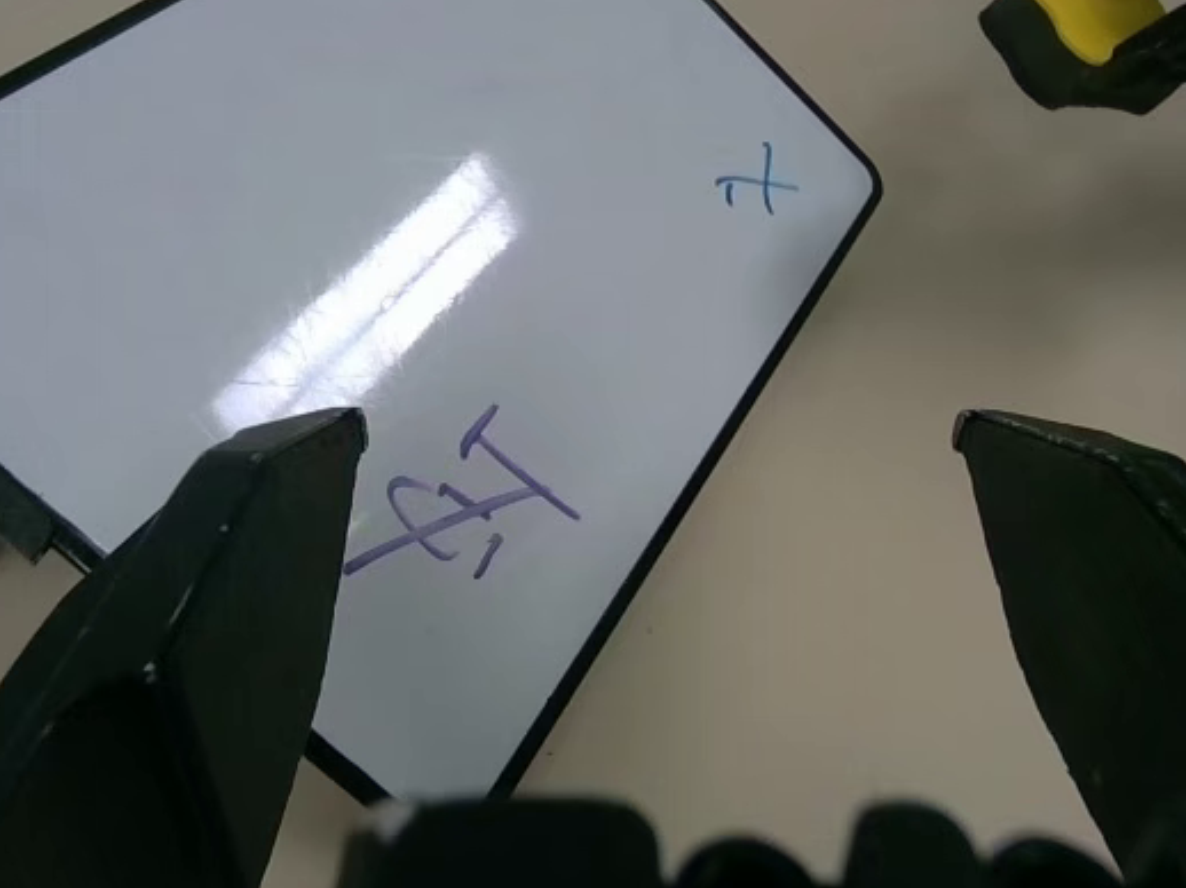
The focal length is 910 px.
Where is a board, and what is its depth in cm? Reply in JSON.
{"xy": [436, 163], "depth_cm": 26.8}
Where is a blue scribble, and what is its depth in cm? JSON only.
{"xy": [724, 181], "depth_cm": 32.8}
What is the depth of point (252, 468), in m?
0.076
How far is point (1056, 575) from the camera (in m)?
0.084
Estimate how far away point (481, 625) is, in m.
0.225
